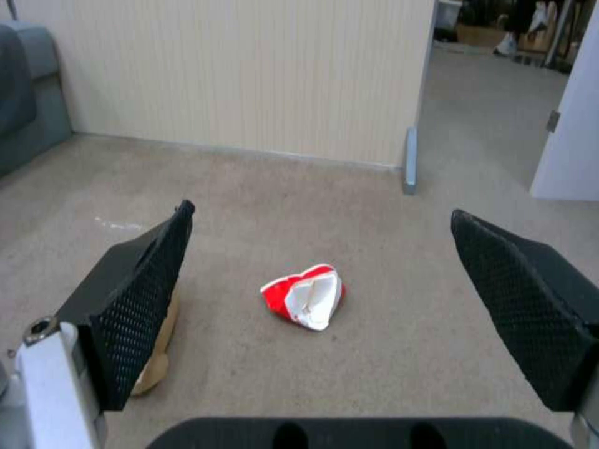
For the spot at pixel x=330, y=350 versus the spot at pixel x=54, y=68, the deeper object is the spot at pixel x=54, y=68.
Along the camera's viewing axis, the spot at pixel x=296, y=317 is 22 inches out.
The distance between the camera and the spot at pixel x=341, y=356 comes out to 21 inches.
The distance separating the spot at pixel x=341, y=356 and the spot at pixel x=54, y=68 is roughly 47 inches.
